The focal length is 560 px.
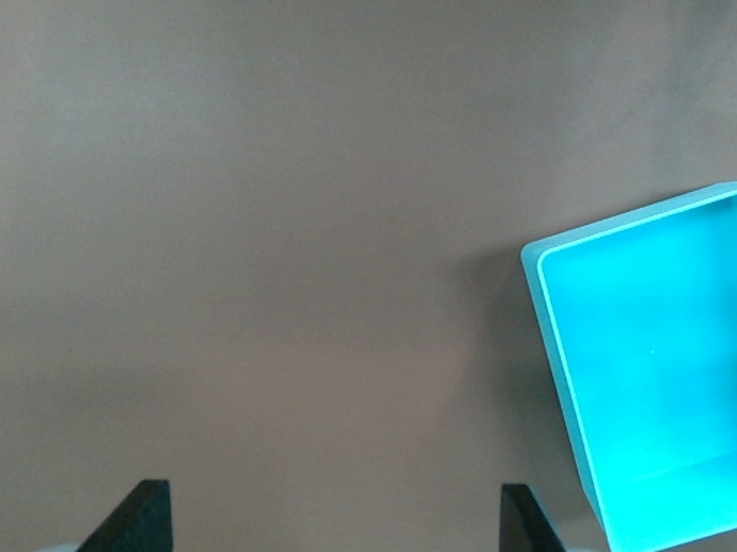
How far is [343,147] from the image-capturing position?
22.27 inches

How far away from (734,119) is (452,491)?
492 millimetres

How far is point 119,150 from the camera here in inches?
22.37

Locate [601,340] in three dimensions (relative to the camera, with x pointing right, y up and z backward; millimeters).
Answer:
(249, -69, -595)

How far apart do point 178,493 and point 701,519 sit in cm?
55.3

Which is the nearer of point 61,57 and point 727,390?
point 61,57

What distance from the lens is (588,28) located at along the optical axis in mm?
544

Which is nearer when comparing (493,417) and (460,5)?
(460,5)

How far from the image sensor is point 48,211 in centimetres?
58.0

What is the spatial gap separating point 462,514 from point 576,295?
0.926 ft

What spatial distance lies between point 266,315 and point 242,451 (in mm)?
159

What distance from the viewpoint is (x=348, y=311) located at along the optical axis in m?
0.595

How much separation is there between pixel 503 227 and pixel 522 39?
0.598 ft

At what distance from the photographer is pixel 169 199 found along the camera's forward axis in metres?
0.576

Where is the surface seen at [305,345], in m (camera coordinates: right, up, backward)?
(-0.067, -0.074, -0.602)

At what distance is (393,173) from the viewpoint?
0.570 meters

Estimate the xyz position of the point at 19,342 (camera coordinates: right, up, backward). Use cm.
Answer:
(-37.5, -7.1, -60.5)

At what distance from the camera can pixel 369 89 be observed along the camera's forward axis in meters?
0.556

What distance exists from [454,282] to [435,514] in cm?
27.3

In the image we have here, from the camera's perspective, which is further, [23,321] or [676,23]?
[23,321]

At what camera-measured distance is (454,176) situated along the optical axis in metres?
0.570
